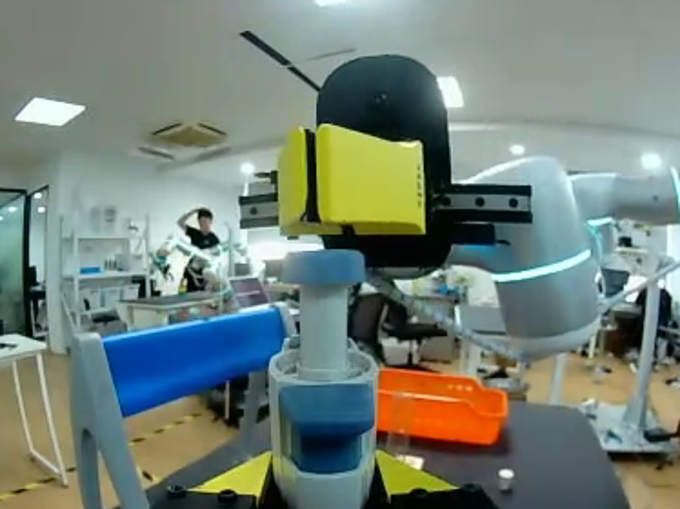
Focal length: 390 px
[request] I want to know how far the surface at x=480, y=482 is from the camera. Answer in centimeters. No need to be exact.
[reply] Approximately 49 cm.
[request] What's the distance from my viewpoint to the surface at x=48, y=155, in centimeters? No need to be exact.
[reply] Approximately 394 cm.
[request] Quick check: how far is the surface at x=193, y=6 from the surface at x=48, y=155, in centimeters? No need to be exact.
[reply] Approximately 361 cm.
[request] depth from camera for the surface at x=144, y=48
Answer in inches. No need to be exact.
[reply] Approximately 88 in.
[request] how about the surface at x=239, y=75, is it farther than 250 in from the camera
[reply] No.
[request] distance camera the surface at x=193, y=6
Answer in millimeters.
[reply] Approximately 1875 mm.
